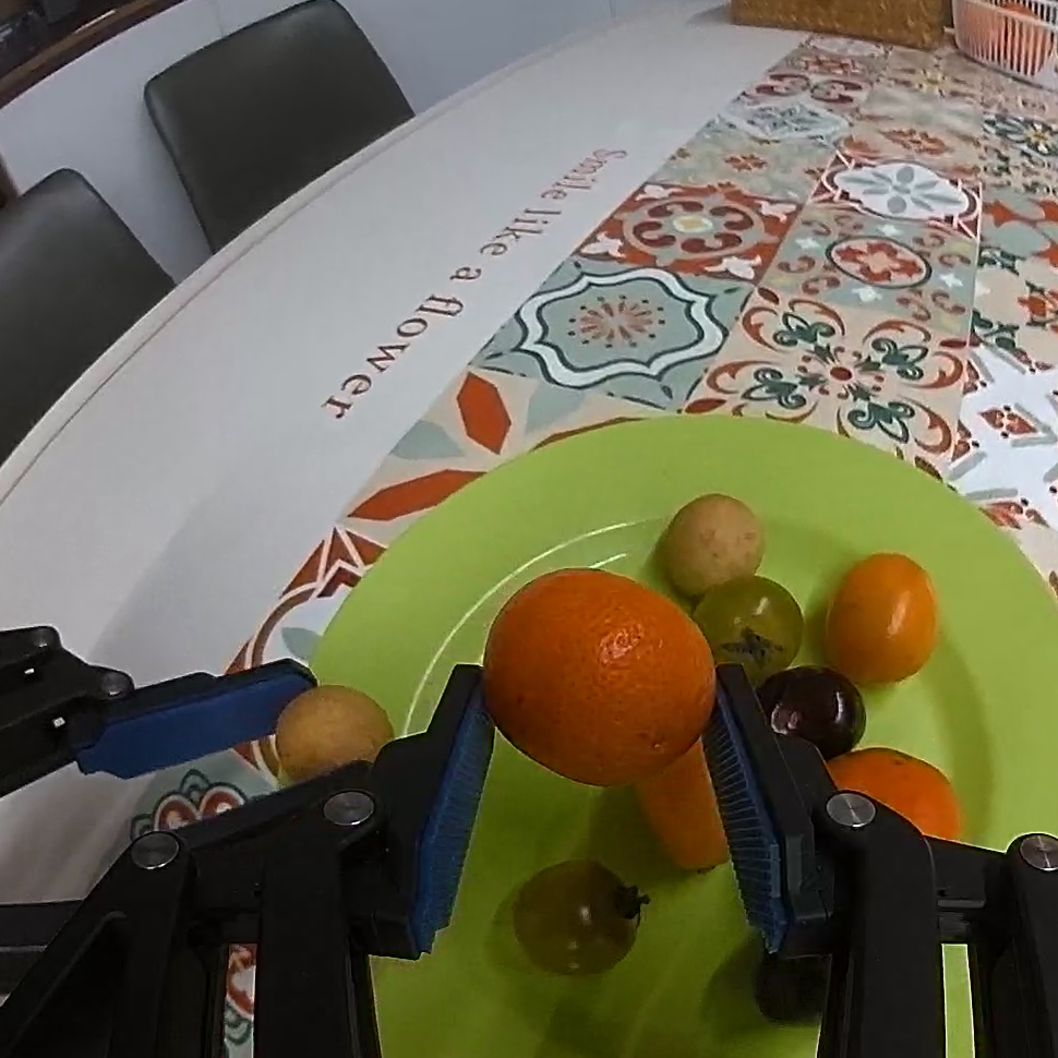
On the image's horizontal axis, does the orange at (597, 672) fall left or right of the tan round fruit at (329, 726)? Answer in JSON.
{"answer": "right"}
Would the gripper, opening to 50mm, be too small for the orange at (597, 672)? Answer in JSON.
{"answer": false}
